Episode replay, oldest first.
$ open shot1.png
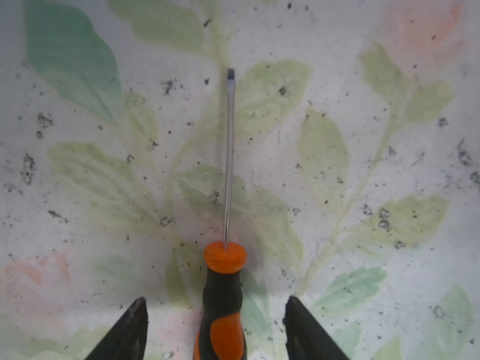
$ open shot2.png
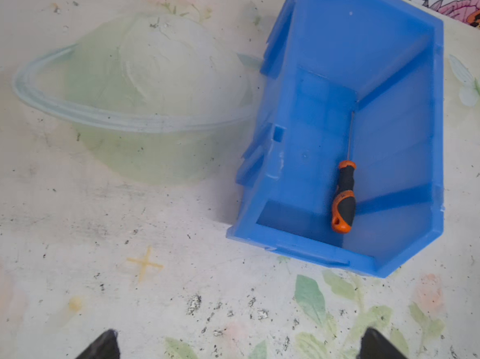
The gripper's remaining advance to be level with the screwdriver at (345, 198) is 0.20 m.
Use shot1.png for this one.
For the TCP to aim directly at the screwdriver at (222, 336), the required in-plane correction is 0.00 m to the right and 0.01 m down.
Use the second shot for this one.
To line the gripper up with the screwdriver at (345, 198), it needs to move 0.12 m to the right.
